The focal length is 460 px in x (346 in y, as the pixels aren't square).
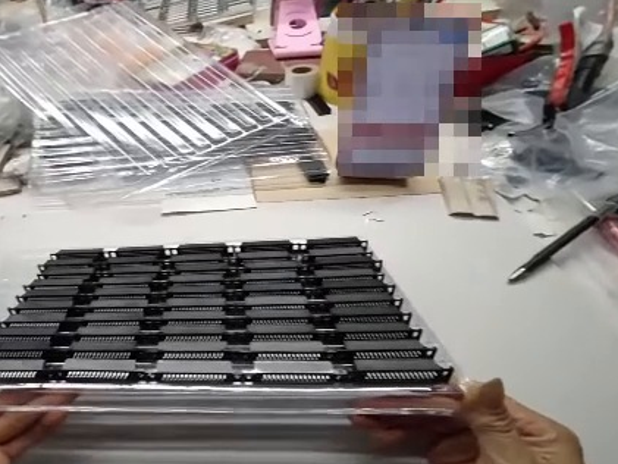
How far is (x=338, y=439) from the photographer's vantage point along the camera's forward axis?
0.269 m

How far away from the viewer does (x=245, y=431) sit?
0.828ft

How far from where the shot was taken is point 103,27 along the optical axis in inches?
21.69

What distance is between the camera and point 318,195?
0.492 metres

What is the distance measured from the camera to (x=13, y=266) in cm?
36.8

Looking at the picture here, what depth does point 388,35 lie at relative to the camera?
0.513 m

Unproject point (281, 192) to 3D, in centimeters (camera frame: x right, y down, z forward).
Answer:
(-3.1, -5.4, 49.3)

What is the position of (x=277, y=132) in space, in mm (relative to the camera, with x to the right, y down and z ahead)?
(-37, -137, 509)

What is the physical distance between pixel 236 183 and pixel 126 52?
25.5cm

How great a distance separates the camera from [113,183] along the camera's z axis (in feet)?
1.569

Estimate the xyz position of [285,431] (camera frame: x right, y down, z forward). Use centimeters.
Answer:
(-1.2, 15.1, 25.8)

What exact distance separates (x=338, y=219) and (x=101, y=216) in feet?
0.766

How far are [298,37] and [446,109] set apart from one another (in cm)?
33.3

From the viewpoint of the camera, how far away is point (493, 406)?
25.8 cm

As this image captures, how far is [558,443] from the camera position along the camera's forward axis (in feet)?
0.847
